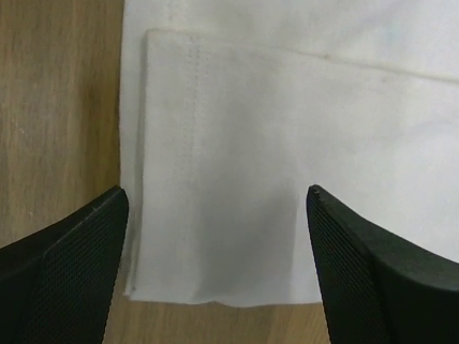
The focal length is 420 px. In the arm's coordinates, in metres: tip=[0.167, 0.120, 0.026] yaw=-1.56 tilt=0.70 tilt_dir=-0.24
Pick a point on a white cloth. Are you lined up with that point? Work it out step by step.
White cloth: pixel (458, 10)
Going straight down, the gripper lands at: (207, 184)
Gap right in the picture ≈ 0.101 m
Gap up in the picture ≈ 0.066 m
Picture right, in the arm's axes = (cos(yaw), sin(yaw)) = (cos(-1.56), sin(-1.56)) = (0.011, -1.000)
Picture up, in the arm's axes = (-sin(yaw), cos(yaw)) = (1.000, 0.011)
Move = gap right * picture right + gap up * picture up = 0.101 * (0.011, -1.000) + 0.066 * (1.000, 0.011) = (0.067, -0.100) m
Target = tip + move = (0.167, 0.120) + (0.067, -0.100) = (0.234, 0.020) m
Distance to move = sqrt(0.067^2 + (-0.100)^2) = 0.120 m
Lined up (within 0.02 m)? 0.120 >= 0.02, so no
